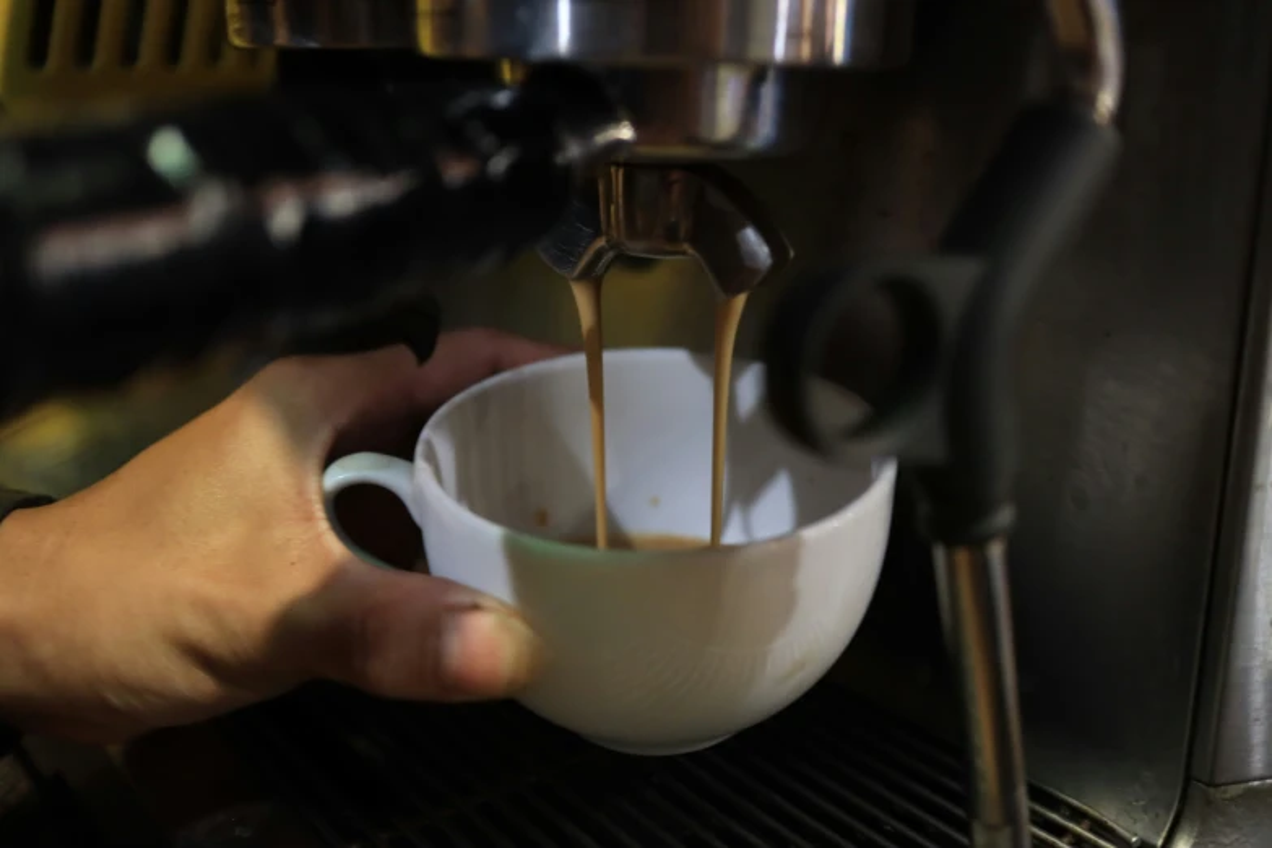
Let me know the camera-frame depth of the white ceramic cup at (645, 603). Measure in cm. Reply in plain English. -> Along the camera's viewing axis, the white ceramic cup at (645, 603) is 33.2 cm out.
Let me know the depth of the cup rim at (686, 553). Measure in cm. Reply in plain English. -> Along the camera's viewing axis, the cup rim at (686, 553) is 32.8 cm out.
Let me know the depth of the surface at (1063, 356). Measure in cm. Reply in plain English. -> Along the camera's viewing axis, the surface at (1063, 356) is 35.2 cm out.
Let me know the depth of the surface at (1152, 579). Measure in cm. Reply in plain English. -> Along the camera's viewing axis, the surface at (1152, 579) is 35.1 cm out.
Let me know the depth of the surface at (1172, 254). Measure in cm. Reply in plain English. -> Along the camera's viewing axis, the surface at (1172, 254) is 33.2 cm out.
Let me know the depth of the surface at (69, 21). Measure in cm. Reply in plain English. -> Along the camera's viewing axis, the surface at (69, 21) is 37.4 cm out.
